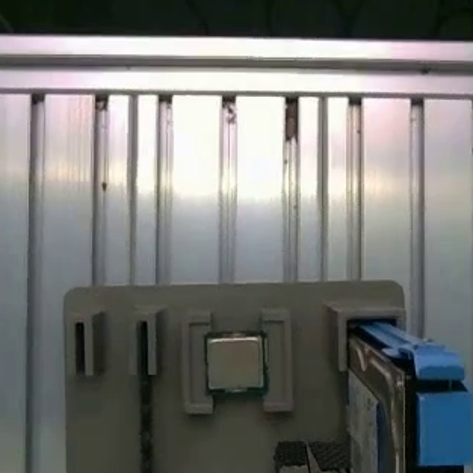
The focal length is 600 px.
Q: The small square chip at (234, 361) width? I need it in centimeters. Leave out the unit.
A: 3.4
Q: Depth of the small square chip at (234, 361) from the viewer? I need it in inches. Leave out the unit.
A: 13.9
